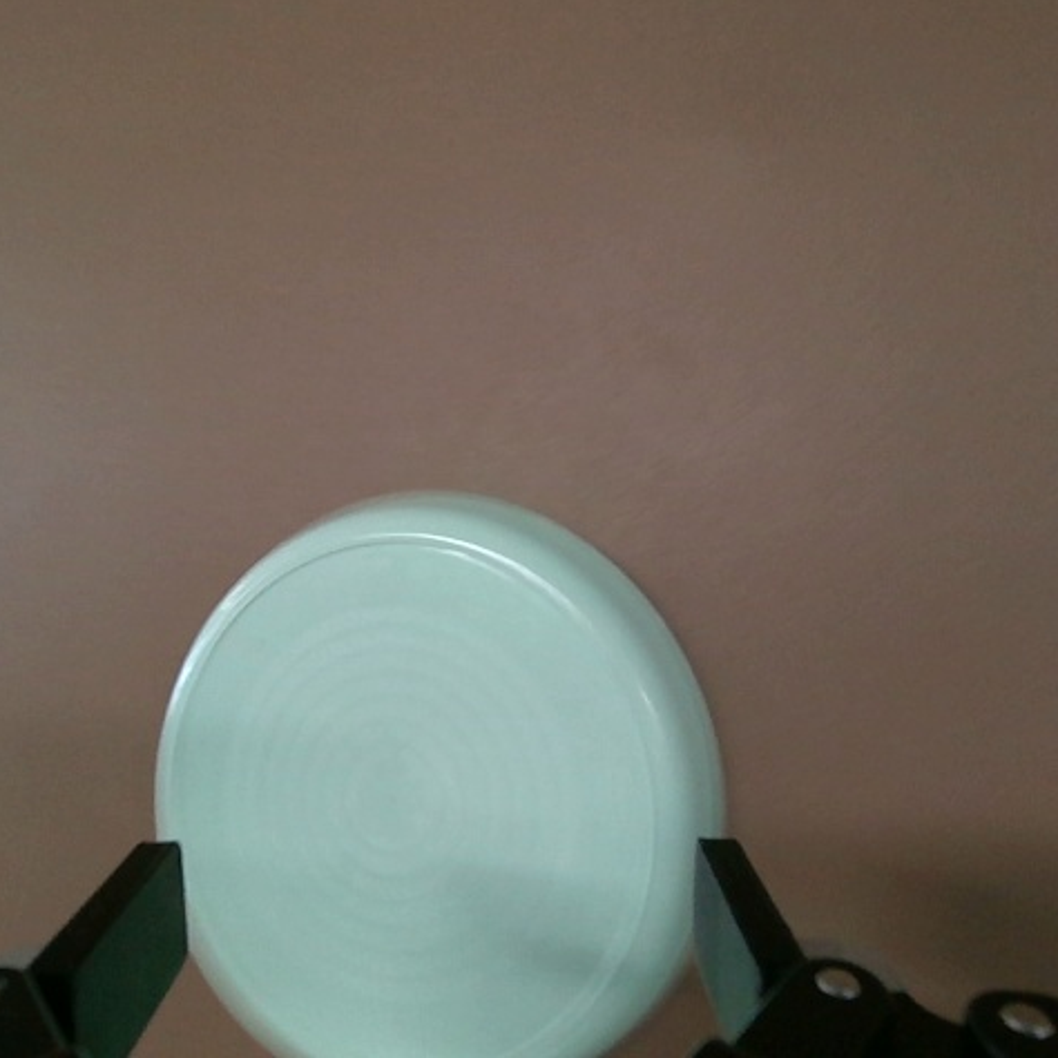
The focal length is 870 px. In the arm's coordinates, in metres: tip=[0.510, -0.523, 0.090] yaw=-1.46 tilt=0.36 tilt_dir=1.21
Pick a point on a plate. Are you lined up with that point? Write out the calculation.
Plate: at (436, 945)
Spot straight below the gripper: (556, 770)
Offset right in the image ≈ -0.039 m
Offset up in the image ≈ -0.054 m
Image right, in the arm's axes = (cos(yaw), sin(yaw)) = (cos(-1.46), sin(-1.46)) = (0.111, -0.994)
Image up, in the arm's axes = (-sin(yaw), cos(yaw)) = (0.994, 0.111)
Move = offset right * image right + offset up * image up = -0.039 * (0.111, -0.994) + (-0.054) * (0.994, 0.111) = (-0.058, 0.033) m
New position = tip + move = (0.510, -0.523) + (-0.058, 0.033) = (0.452, -0.490) m
Length of the move = sqrt((-0.058)^2 + 0.033^2) = 0.067 m
Lined up (within 0.02 m)? 0.067 >= 0.02, so no
